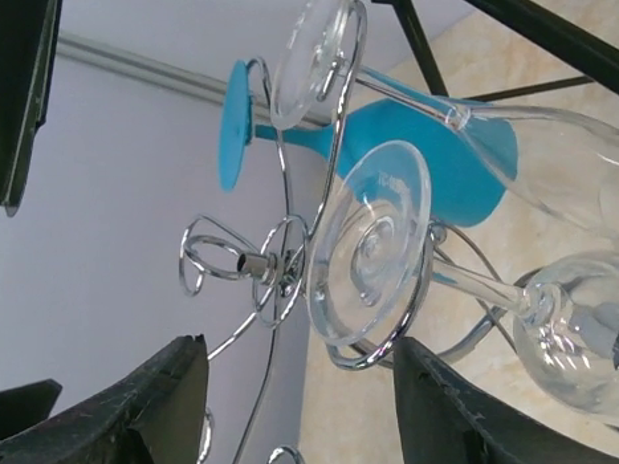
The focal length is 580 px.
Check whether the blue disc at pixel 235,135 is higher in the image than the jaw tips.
yes
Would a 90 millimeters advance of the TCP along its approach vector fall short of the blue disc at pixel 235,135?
yes
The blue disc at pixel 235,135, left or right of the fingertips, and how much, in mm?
38 millimeters to the left
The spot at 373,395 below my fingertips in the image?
yes
